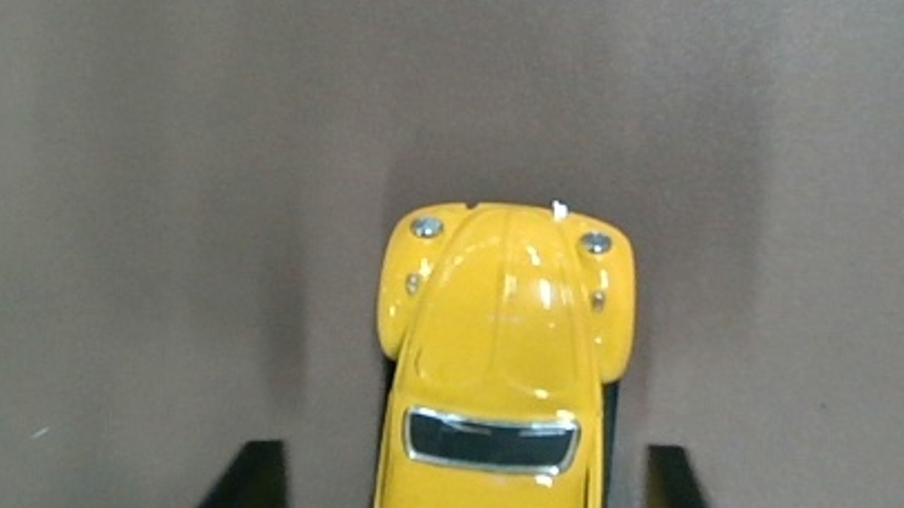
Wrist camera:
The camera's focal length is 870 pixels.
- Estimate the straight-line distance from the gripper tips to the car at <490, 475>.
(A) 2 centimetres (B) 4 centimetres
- A
